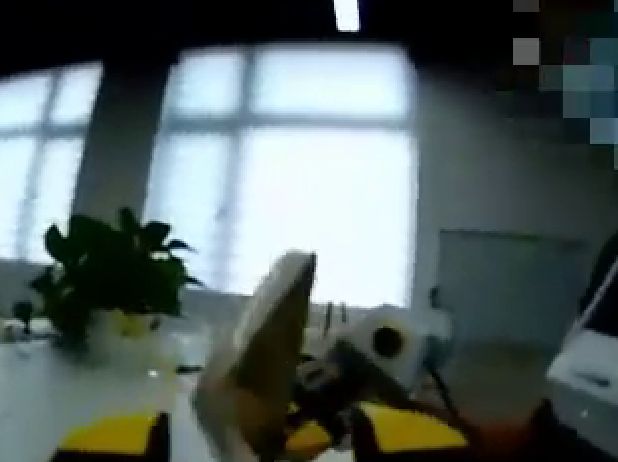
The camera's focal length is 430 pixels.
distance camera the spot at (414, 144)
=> Around 8.7 ft.
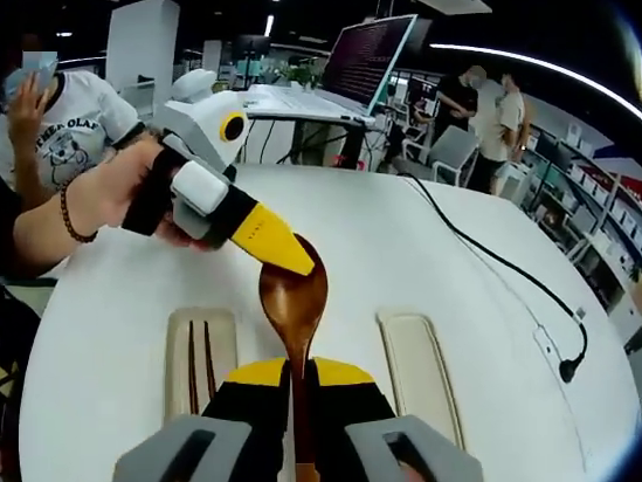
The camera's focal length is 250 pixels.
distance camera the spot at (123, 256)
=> Around 0.6 ft.
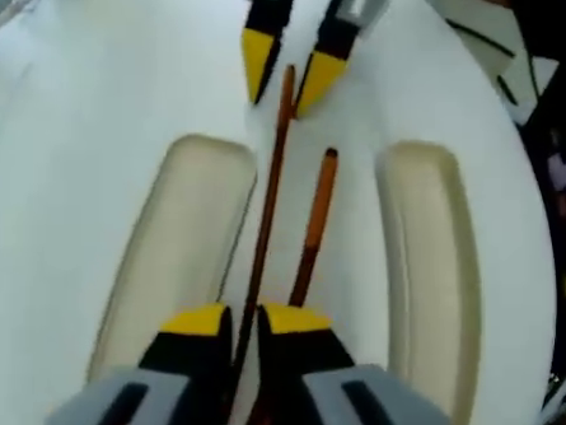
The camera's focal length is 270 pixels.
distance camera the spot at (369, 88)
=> Around 0.6 ft.
